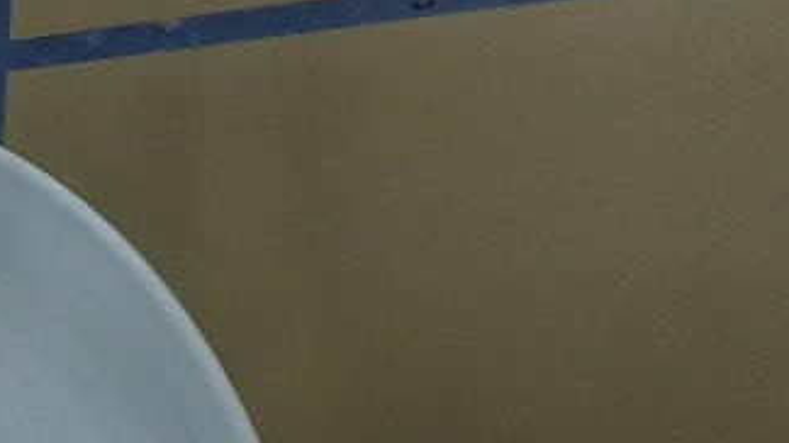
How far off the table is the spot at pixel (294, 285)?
about 0.0 cm
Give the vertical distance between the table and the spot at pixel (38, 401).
about 7.8 cm
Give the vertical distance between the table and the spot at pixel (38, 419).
about 7.8 cm
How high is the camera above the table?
about 27.7 cm
